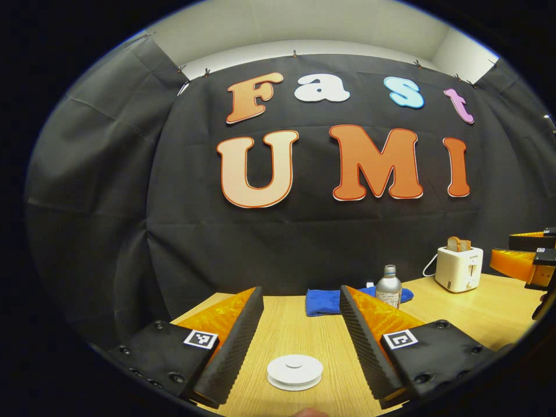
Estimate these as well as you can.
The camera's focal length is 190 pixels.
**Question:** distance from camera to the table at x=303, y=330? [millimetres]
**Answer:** 384

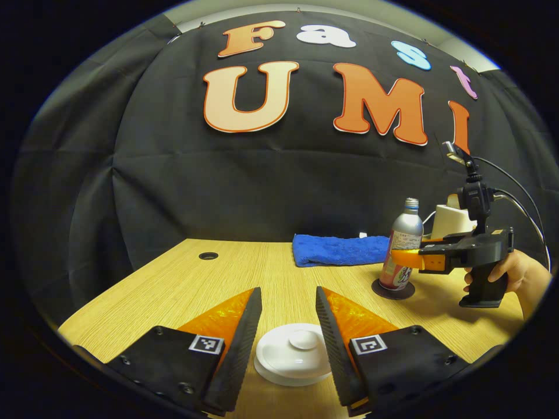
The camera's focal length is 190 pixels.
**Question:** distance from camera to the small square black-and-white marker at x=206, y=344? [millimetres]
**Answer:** 60

